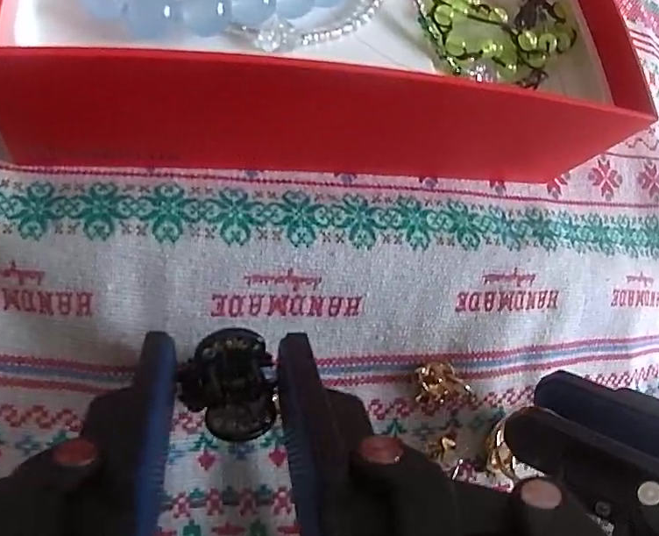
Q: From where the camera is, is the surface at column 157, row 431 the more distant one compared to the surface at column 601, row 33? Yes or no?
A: no
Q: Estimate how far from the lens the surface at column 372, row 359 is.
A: 152 millimeters
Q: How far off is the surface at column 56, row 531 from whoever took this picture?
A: 59 millimeters
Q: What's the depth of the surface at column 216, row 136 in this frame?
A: 121 millimeters
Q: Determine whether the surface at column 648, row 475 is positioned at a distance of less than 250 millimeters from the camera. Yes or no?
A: yes
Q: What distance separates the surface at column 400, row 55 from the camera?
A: 132 millimeters
